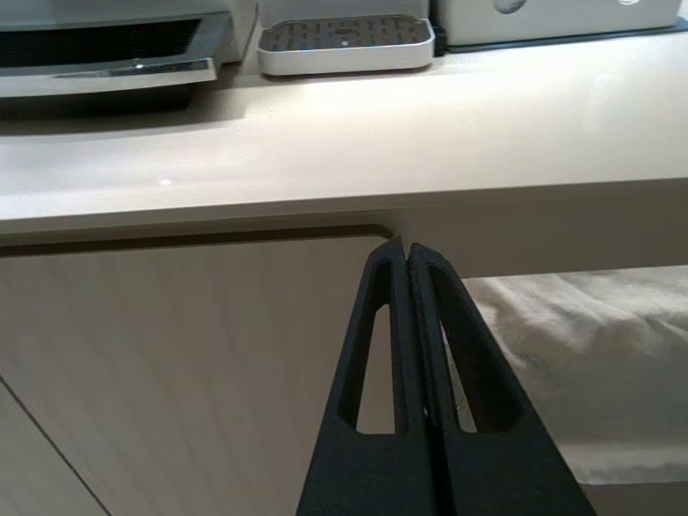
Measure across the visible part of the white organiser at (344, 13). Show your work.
True size ≈ 18.8 cm
Opposite edges: (260, 18), (428, 10)
Apparent size = √((428 − 260)² + (18 − 10)²) = 168 px
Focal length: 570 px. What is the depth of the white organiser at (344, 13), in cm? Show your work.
Distance = focal length × true size ÷ apparent size = 570 × 18.8 ÷ 168 = 63.8 cm
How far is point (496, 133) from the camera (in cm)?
50.5
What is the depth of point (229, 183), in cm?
46.8
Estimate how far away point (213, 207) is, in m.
0.447
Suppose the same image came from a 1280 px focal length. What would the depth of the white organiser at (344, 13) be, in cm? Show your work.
Distance = focal length × true size ÷ apparent size = 1280 × 18.8 ÷ 168 = 143.2 cm
